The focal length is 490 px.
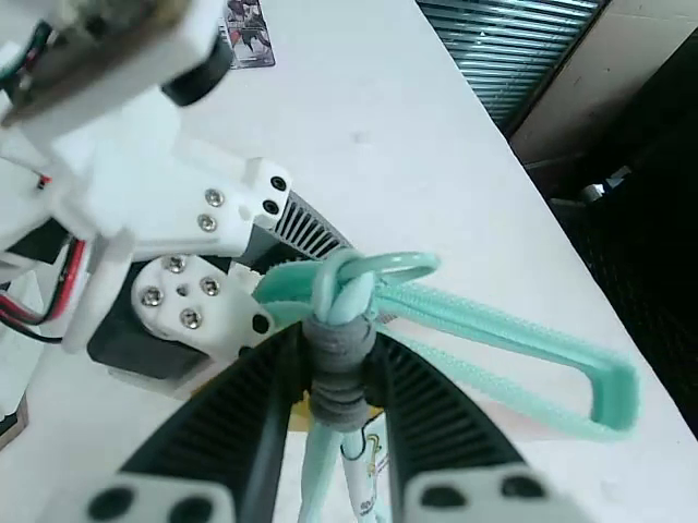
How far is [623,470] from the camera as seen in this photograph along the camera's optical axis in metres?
0.43

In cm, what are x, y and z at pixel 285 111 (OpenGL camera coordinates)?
(-7.1, 14.3, -46.7)

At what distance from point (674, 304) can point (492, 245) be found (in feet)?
1.36

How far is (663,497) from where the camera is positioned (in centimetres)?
43.0

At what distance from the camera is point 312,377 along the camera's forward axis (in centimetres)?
12.9

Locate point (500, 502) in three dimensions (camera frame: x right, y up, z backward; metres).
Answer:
(0.021, -0.037, -0.075)

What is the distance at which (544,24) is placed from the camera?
110.7 centimetres

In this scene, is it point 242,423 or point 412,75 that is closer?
point 242,423

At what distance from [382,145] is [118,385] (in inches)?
12.98

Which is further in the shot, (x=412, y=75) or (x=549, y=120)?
(x=549, y=120)

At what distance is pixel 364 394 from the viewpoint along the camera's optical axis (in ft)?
0.42

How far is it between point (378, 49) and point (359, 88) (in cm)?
8.4

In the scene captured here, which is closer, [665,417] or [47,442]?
[47,442]

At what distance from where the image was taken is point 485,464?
8.6 cm

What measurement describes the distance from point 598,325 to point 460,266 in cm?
16.5

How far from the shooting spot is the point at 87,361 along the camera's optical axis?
298 mm

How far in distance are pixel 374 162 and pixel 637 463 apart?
36.5 cm

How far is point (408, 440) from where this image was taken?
0.09m

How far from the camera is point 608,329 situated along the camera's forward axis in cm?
51.1

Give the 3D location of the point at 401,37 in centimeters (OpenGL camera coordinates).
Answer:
(5.3, 27.9, -61.3)

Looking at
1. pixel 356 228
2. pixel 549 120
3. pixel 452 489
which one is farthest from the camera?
pixel 549 120

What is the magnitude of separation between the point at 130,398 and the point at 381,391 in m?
0.23

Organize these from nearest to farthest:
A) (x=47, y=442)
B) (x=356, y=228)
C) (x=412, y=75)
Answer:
(x=47, y=442)
(x=356, y=228)
(x=412, y=75)
